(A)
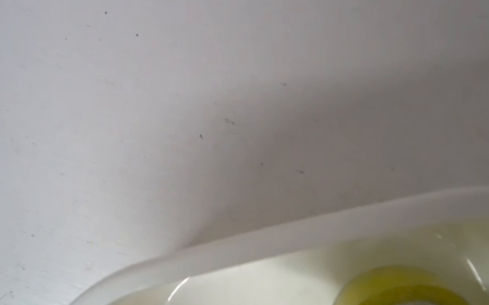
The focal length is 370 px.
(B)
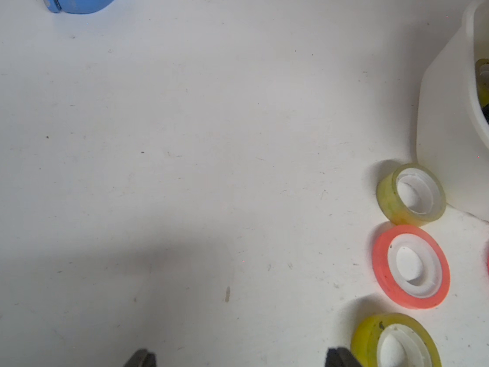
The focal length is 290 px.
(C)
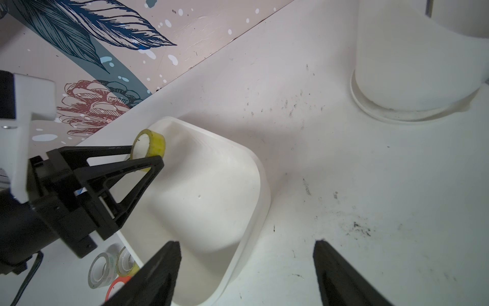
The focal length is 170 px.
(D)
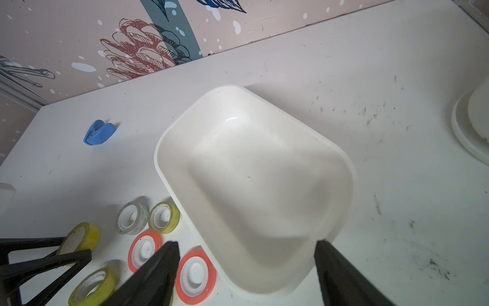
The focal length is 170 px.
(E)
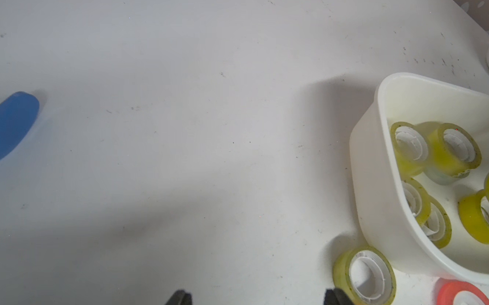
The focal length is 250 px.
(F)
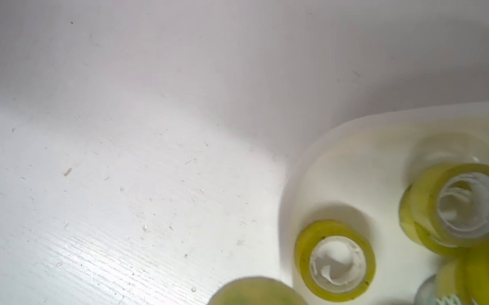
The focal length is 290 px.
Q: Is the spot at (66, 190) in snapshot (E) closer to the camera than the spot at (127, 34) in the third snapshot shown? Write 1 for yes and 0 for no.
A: 1
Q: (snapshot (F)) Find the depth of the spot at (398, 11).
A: About 21.3 cm
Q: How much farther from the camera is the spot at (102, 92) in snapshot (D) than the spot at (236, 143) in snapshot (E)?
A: 28.3 cm
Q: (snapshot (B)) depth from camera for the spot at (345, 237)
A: About 20.2 cm
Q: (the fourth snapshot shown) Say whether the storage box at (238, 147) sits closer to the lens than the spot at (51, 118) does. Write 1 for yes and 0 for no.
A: 1
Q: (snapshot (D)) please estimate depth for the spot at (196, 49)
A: About 47.6 cm
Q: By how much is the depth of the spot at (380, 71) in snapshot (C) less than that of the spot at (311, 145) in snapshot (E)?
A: 7.4 cm
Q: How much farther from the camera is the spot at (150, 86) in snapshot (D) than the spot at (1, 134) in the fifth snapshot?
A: 28.1 cm
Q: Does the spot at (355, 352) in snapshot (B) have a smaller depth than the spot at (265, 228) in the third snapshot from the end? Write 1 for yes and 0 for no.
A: 1
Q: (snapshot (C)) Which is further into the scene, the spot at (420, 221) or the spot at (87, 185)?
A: The spot at (420, 221)
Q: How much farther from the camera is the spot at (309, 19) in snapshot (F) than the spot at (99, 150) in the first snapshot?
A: 5.8 cm
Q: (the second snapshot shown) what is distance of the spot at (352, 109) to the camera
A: About 25.0 cm
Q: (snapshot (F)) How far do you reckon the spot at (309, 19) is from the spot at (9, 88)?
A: About 22.4 cm
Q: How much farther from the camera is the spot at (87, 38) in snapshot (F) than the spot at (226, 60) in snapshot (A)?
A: 5.4 cm
